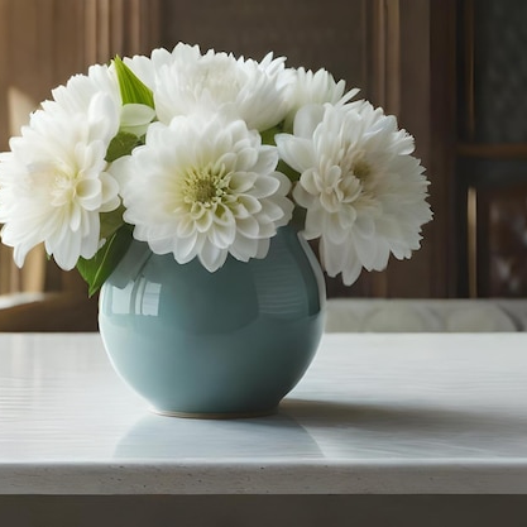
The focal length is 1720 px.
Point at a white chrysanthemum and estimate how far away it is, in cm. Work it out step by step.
Location: (60, 172)
Endpoints: (22, 263), (92, 68)
Span in the image = sqrt((92 - 22)^2 + (263 - 68)^2) = 207 px
True span: about 13.2 cm
Depth = focal length * true span / span in the image = 1720 * 13.2 / 207 = 109.7 cm
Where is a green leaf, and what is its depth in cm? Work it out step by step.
Location: (105, 259)
Endpoints: (89, 295), (130, 226)
Span in the image = sqrt((130 - 89)^2 + (295 - 226)^2) = 80 px
True span: about 5.3 cm
Depth = focal length * true span / span in the image = 1720 * 5.3 / 80 = 114.0 cm
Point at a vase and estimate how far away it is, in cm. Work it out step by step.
Location: (215, 327)
Endpoints: (104, 343), (324, 315)
Span in the image = sqrt((324 - 104)^2 + (343 - 315)^2) = 222 px
True span: about 14.5 cm
Depth = focal length * true span / span in the image = 1720 * 14.5 / 222 = 112.3 cm
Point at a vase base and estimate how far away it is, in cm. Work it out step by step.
Location: (215, 415)
Endpoints: (153, 412), (277, 410)
Span in the image = sqrt((277 - 153)^2 + (412 - 410)^2) = 124 px
True span: about 8.2 cm
Depth = focal length * true span / span in the image = 1720 * 8.2 / 124 = 113.7 cm
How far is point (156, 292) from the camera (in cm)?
111.8
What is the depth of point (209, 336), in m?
1.11
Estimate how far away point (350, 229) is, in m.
1.09
